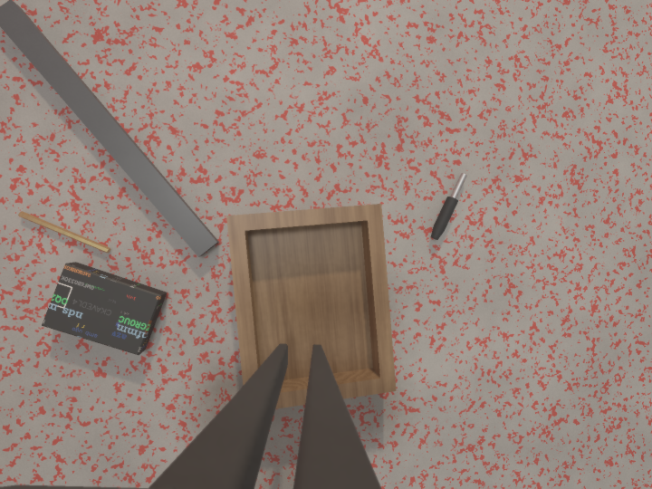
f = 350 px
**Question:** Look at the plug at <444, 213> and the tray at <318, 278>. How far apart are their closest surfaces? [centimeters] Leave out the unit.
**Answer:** 3.7

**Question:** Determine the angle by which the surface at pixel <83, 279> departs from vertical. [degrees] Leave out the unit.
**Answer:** 90

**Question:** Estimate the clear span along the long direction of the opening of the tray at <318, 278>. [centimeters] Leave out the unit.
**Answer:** 9.0

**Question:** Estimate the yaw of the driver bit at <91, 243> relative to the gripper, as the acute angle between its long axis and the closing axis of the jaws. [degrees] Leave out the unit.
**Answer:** 24

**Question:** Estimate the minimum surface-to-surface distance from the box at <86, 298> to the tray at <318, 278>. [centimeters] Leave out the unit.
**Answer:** 4.1

